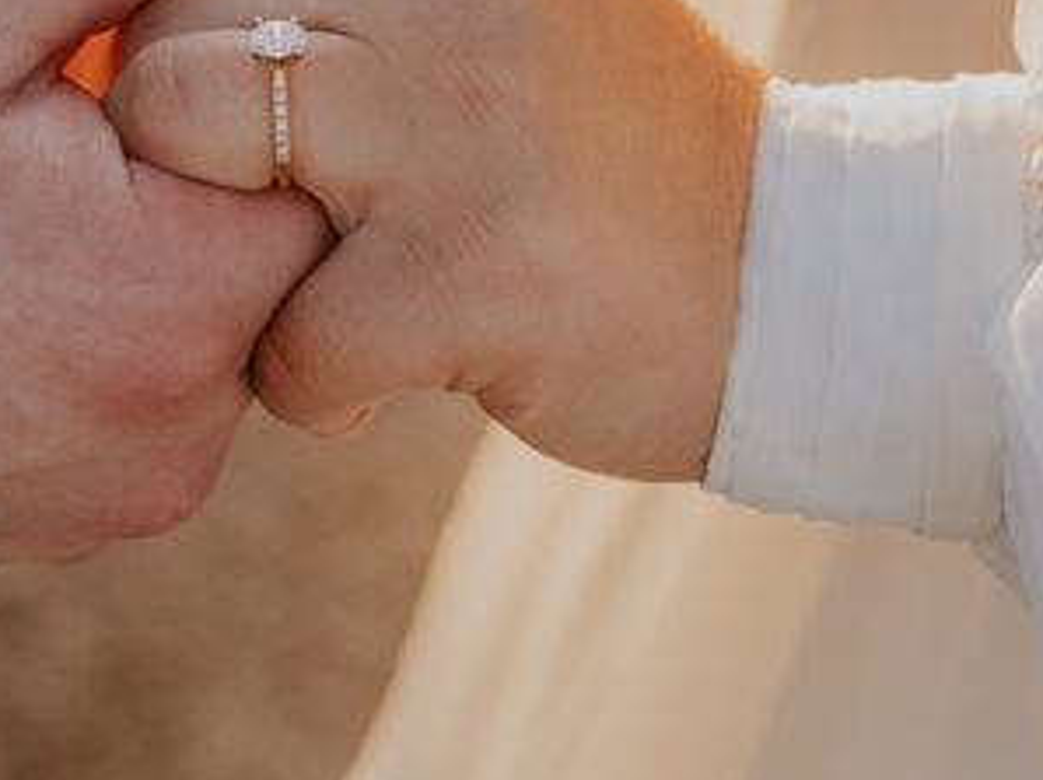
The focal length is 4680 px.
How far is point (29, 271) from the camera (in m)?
0.88
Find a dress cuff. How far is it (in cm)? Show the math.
Position in the image: (876, 302)
Edge pixels: (848, 526), (908, 85)
Size in the image = √((908 − 848)² + (526 − 85)²) = 445 px
Actual size ≈ 8.3 cm
Depth = focal length × actual size ÷ size in the image = 4680 × 8.3 ÷ 445 = 87.3 cm
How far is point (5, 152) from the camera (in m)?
0.88
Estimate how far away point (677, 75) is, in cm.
88.5
